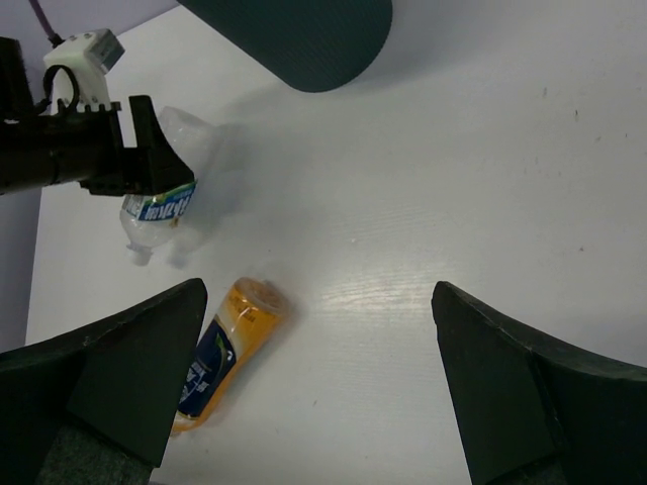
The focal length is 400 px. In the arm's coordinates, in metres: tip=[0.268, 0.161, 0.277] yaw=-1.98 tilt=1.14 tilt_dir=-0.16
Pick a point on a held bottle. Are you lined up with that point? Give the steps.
Held bottle: at (163, 207)
Going straight down, the gripper lands at: (455, 309)
Offset right in the image ~ -0.315 m
Offset up in the image ~ 0.121 m
Image right, in the arm's axes = (cos(yaw), sin(yaw)) = (cos(-1.98), sin(-1.98)) = (-0.398, -0.917)
Image up, in the arm's axes = (-sin(yaw), cos(yaw)) = (0.917, -0.398)
Move = offset right * image right + offset up * image up = -0.315 * (-0.398, -0.917) + 0.121 * (0.917, -0.398) = (0.236, 0.241) m
Goal = tip + move = (0.268, 0.161) + (0.236, 0.241) = (0.504, 0.402) m
Length of the move = sqrt(0.236**2 + 0.241**2) = 0.337 m
Lined up (within 0.02 m)? 0.337 >= 0.02, so no
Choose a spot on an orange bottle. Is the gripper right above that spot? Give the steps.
Orange bottle: at (227, 349)
Going straight down, the gripper lands at: (455, 309)
Offset right in the image ~ -0.220 m
Offset up in the image ~ -0.040 m
Image right, in the arm's axes = (cos(yaw), sin(yaw)) = (cos(-1.98), sin(-1.98)) = (-0.398, -0.917)
Image up, in the arm's axes = (-sin(yaw), cos(yaw)) = (0.917, -0.398)
Move = offset right * image right + offset up * image up = -0.220 * (-0.398, -0.917) + (-0.040) * (0.917, -0.398) = (0.051, 0.218) m
Goal = tip + move = (0.268, 0.161) + (0.051, 0.218) = (0.319, 0.379) m
Length of the move = sqrt(0.051**2 + 0.218**2) = 0.224 m
Lined up (within 0.02 m)? 0.224 >= 0.02, so no
